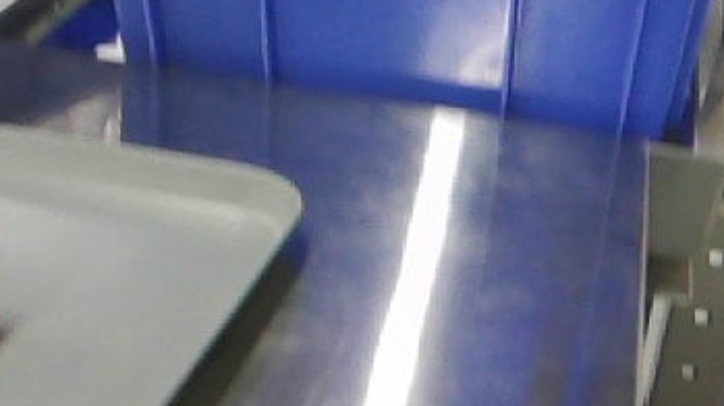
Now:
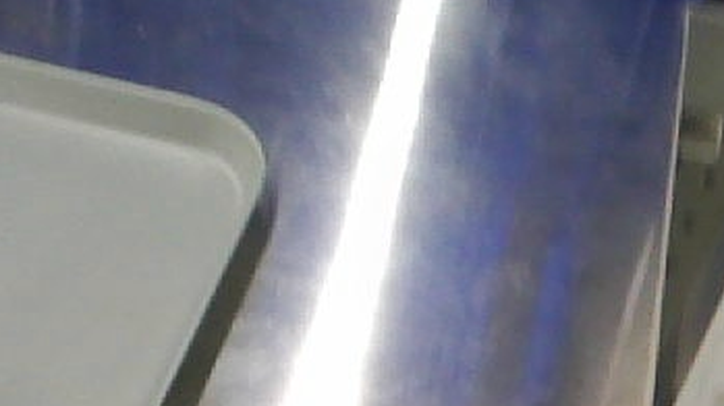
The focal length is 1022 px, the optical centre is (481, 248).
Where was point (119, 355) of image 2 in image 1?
[174, 328]
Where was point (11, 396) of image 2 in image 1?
[79, 352]
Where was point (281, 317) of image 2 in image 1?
[314, 311]
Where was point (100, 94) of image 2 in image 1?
[164, 165]
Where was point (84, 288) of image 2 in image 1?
[144, 288]
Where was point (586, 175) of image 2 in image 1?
[573, 233]
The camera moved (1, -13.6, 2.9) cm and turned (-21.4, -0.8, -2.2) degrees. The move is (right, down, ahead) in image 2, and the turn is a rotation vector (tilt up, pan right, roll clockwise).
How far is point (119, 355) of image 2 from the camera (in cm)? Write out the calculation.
Same point in image 1: (174, 328)
Lens distortion: small
Without the rotation = (174, 328) rotated by (21.4, 0.8, 2.2) degrees = (181, -75)
Shift in y = -75 - 355 = -430 px
Pixels from centre = -75 - 248 = -323 px
Depth = (focal length · move down - pixels from centre · move ahead) / shift = (1022 · (-13.6) - (-323) · 2.9) / (-430) = (-13899.2 - (-936.7)) / (-430) = -12962.5 / (-430) = 30.1 cm
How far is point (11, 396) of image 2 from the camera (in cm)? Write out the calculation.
Same point in image 1: (79, 352)
Lens distortion: small
Without the rotation = (79, 352) rotated by (21.4, 0.8, 2.2) degrees = (85, -53)
Shift in y = -53 - 396 = -449 px
Pixels from centre = -53 - 248 = -301 px
Depth = (focal length · move down - pixels from centre · move ahead) / shift = (1022 · (-13.6) - (-301) · 2.9) / (-449) = (-13899.2 - (-872.9)) / (-449) = -13026.3 / (-449) = 29.0 cm
